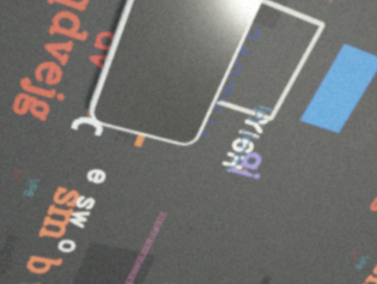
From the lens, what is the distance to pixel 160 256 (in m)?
0.398

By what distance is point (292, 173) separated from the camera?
376mm

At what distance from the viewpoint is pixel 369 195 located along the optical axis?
1.310ft

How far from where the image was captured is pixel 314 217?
40.2cm

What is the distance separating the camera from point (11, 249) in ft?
1.220

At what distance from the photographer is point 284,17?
0.312m

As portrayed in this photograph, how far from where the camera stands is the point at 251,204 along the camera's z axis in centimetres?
38.5

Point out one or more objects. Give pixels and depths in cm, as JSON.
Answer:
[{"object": "phone", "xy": [187, 12], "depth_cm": 29.2}]
